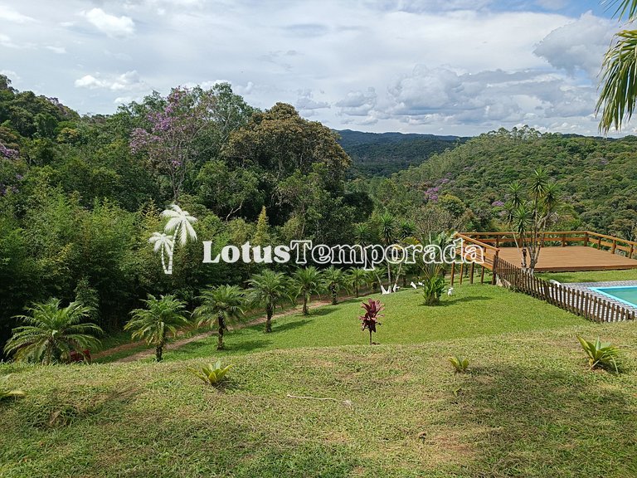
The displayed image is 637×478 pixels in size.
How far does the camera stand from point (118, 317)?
14305 millimetres

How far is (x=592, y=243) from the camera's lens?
1769 cm

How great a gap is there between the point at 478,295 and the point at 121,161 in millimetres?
18027

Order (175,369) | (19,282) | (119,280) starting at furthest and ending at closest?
(119,280) → (19,282) → (175,369)

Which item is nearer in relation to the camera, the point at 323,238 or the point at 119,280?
the point at 119,280

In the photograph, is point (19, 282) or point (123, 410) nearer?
point (123, 410)

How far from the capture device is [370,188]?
44.0m

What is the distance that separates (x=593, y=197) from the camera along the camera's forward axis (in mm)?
29375

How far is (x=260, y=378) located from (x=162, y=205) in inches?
733

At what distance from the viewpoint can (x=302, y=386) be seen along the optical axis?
16.1ft

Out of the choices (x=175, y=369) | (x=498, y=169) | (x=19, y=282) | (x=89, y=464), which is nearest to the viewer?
(x=89, y=464)

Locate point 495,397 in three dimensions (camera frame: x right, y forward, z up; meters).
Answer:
(1.91, 4.34, -1.71)

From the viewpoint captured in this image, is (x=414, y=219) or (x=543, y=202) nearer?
(x=543, y=202)

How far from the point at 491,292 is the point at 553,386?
7.94 metres

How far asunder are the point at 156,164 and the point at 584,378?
2255cm

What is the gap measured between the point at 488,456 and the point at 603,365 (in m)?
2.77

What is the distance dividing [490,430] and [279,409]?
2.08m

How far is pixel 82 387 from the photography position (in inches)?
181

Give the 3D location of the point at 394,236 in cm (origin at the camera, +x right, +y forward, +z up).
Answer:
(390, 2073, 11)

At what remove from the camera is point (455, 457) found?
3.29 m

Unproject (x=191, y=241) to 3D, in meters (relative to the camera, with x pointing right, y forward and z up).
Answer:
(-5.04, 15.98, -0.11)

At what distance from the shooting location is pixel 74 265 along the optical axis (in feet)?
40.7

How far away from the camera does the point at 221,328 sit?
11.7 m
